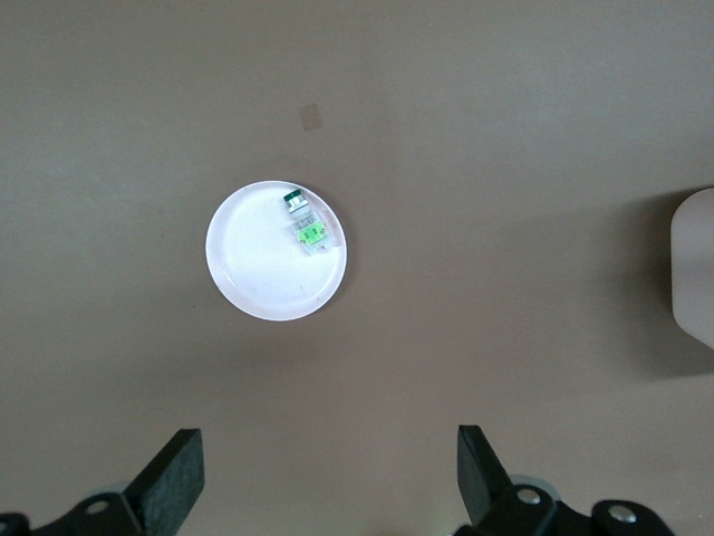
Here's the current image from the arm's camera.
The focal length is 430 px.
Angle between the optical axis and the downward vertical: 11 degrees
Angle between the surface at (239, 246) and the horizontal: 2 degrees
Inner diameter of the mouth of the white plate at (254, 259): 0.174 m
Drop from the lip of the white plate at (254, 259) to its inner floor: 0.013 m
